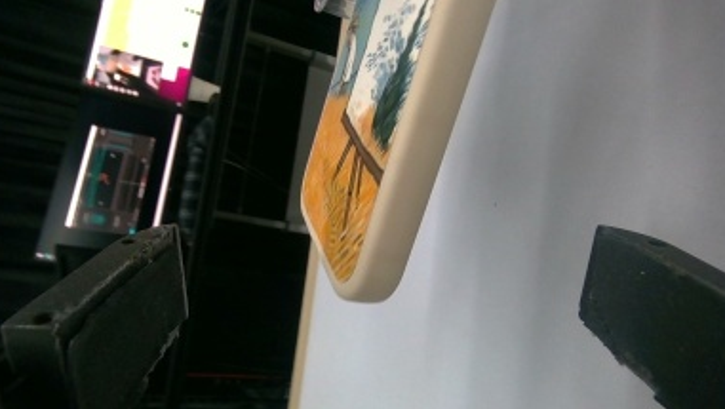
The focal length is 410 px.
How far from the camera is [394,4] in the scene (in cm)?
10.4

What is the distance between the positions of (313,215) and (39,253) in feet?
5.566

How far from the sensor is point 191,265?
3.724 feet

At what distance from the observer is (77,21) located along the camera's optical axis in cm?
174.2

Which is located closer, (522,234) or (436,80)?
(436,80)

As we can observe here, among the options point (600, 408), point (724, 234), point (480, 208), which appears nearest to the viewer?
point (724, 234)

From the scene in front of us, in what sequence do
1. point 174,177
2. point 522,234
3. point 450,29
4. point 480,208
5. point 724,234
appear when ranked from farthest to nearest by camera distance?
point 174,177 > point 480,208 > point 522,234 > point 724,234 > point 450,29

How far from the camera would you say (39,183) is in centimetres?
162.6

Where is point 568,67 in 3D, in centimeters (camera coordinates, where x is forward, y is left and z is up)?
(18.2, -8.8, 5.9)

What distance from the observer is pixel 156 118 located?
5.157ft

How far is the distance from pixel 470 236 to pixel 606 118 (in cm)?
8.4

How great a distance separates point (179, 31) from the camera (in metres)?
1.633

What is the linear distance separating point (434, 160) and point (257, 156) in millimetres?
1802

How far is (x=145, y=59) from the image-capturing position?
1581mm

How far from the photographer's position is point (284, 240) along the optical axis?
1.735m

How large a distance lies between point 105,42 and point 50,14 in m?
0.427

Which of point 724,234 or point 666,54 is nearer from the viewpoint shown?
point 724,234

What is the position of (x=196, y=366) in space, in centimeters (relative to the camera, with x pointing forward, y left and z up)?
(147.9, 61.0, -59.6)

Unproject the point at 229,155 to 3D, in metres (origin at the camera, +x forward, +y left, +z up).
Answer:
(1.777, 0.580, 0.214)

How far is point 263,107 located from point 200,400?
122.1cm

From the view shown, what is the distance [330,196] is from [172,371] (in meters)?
1.193

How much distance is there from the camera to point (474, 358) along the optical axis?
0.200 metres

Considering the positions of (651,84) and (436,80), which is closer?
(436,80)
